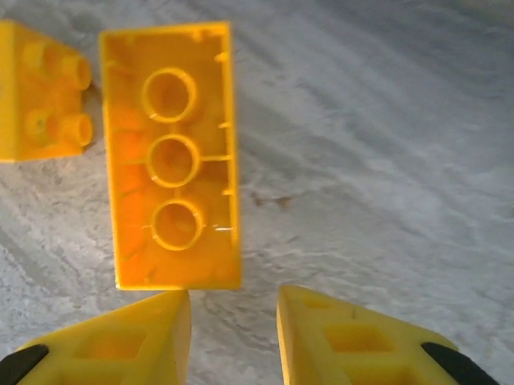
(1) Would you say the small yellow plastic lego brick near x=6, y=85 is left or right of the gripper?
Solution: Left
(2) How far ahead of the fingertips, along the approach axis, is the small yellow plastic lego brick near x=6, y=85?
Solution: About 0.013 m
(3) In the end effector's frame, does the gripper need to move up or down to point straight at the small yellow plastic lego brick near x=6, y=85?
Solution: Up
